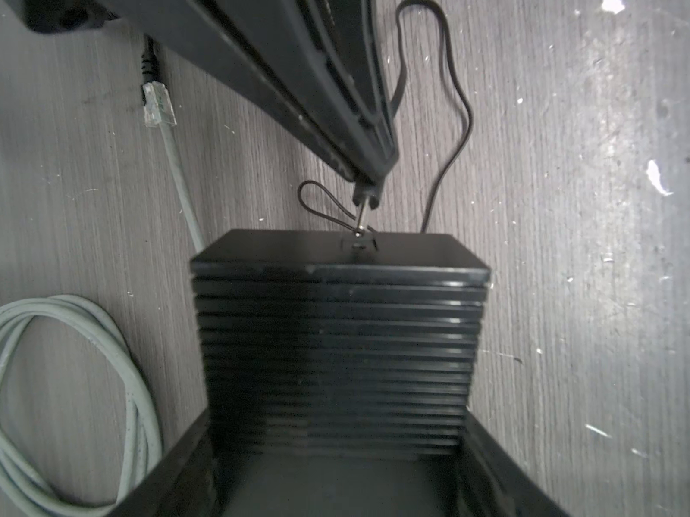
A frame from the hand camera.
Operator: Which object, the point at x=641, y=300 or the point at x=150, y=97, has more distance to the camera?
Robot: point at x=150, y=97
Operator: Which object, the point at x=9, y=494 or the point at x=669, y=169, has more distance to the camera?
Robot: point at x=9, y=494
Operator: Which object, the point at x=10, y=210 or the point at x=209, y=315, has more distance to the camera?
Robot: point at x=10, y=210
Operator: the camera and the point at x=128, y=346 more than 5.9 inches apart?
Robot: yes
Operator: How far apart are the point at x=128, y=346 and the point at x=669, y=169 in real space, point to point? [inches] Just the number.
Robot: 13.3
